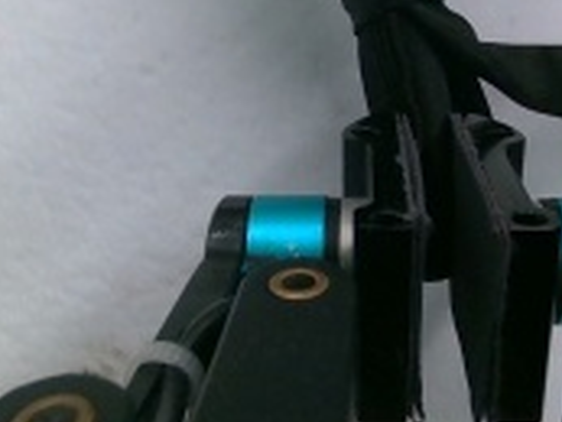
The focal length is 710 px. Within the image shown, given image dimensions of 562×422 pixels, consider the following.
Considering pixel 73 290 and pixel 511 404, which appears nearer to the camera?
pixel 511 404

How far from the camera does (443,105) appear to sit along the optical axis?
97mm

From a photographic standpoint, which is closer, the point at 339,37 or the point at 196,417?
the point at 196,417

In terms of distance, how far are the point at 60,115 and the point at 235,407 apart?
88mm

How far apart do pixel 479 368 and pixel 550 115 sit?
45 mm

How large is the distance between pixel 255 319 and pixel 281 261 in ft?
0.033

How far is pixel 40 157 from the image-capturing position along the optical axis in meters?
0.130

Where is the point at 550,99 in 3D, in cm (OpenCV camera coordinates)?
(4.1, -1.7, 10.2)

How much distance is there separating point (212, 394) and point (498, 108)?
0.264ft

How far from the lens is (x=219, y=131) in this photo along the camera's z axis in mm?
130

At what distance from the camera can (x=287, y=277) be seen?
74mm

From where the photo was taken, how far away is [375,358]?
83 mm

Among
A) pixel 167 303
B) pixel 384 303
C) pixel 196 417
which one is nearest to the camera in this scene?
pixel 196 417

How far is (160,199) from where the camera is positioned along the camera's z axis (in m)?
0.128

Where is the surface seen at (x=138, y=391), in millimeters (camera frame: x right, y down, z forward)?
(-12, 16, 65)

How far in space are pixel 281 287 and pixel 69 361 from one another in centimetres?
6.4

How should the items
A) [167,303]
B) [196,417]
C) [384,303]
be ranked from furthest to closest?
[167,303] → [384,303] → [196,417]

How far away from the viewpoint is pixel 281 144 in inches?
5.08

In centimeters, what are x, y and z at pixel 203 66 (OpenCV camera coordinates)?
(-1.4, -2.7, 13.2)

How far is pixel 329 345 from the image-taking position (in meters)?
0.064

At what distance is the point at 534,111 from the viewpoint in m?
0.116

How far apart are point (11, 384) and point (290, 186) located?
0.056 meters
